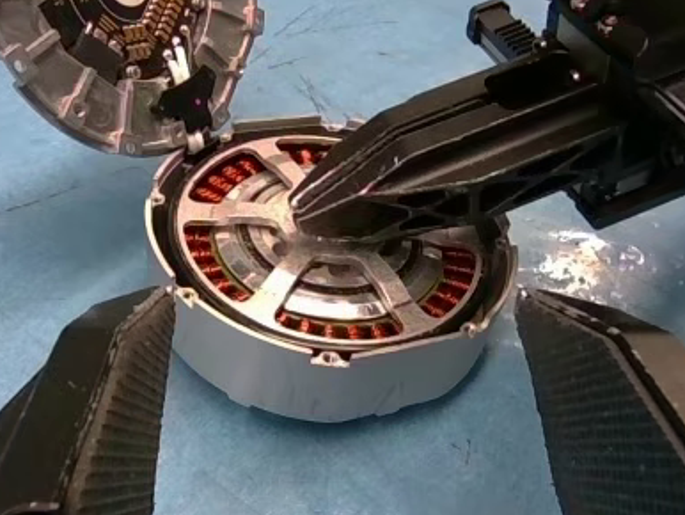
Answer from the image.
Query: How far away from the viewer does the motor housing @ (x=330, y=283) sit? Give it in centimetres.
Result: 16.8 centimetres.
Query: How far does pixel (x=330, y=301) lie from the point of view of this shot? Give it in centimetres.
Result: 16.5 centimetres.
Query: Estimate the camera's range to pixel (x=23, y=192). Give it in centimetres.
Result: 21.1 centimetres.
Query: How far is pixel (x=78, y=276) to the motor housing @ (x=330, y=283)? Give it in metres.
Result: 0.075 metres.
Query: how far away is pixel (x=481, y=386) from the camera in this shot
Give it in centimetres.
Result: 19.0 centimetres.
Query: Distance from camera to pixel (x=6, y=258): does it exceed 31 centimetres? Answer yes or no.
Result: No.
